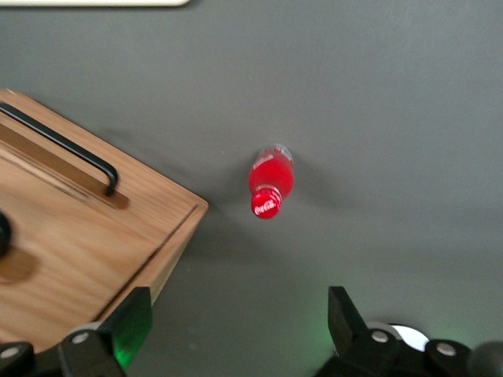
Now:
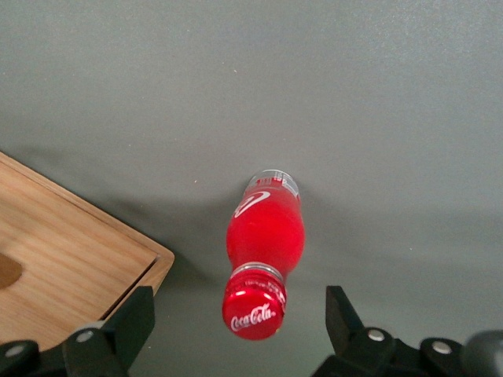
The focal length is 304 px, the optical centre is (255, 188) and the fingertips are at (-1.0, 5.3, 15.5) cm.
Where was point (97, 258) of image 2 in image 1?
[164, 199]
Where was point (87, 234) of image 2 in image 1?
[155, 186]
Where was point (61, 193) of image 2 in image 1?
[132, 160]
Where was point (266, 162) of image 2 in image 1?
[271, 139]
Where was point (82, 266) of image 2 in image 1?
[156, 202]
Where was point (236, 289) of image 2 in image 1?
[257, 195]
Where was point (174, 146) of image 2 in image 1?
[208, 128]
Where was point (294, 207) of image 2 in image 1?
[288, 166]
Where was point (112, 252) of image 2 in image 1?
[172, 197]
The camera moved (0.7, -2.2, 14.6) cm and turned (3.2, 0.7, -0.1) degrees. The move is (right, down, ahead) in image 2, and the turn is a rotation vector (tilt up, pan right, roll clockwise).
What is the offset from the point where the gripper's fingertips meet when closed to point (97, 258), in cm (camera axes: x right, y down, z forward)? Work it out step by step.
Match in image 1: (164, 199)
Lens distortion: small
Without the rotation = (164, 199) rotated by (-3.2, -0.7, 0.1) degrees = (160, 216)
Parallax in x = 160 - 97 = 63 px
Pixels from centre = 160 - 255 = -95 px
Depth = (focal length * move right - pixels from centre * move ahead) / parallax = (304 * 0.7 - (-95) * 14.6) / 63 = (212.8 - (-1387)) / 63 = 1599.8 / 63 = 25.4 cm
Right of the camera = (x - centre x) * depth / focal length = (97 - 255) * 25.4 / 304 = -13.2 cm
Down from the camera = (y - centre y) * depth / focal length = (258 - 188) * 25.4 / 304 = 5.8 cm
From the fingertips = (right, down, depth) - fingertips = (-13.2, 5.8, 25.4) - (-1.0, 5.3, 15.5) = (-12.2, 0.5, 9.9) cm
Between the fingers? no
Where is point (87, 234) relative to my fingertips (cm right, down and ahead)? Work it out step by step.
Match in image 1: (155, 186)
Lens distortion: small
Without the rotation = (155, 186) rotated by (-3.2, -0.7, 0.1) degrees = (151, 203)
Parallax in x = 151 - 87 = 64 px
Pixels from centre = 151 - 255 = -104 px
Depth = (focal length * move right - pixels from centre * move ahead) / parallax = (304 * 0.7 - (-104) * 14.6) / 64 = (212.8 - (-1518.4)) / 64 = 1731.2 / 64 = 27.1 cm
Right of the camera = (x - centre x) * depth / focal length = (87 - 255) * 27.1 / 304 = -15.0 cm
Down from the camera = (y - centre y) * depth / focal length = (234 - 188) * 27.1 / 304 = 4.1 cm
From the fingertips = (right, down, depth) - fingertips = (-15.0, 4.1, 27.1) - (-1.0, 5.3, 15.5) = (-14.0, -1.2, 11.6) cm
Between the fingers? no
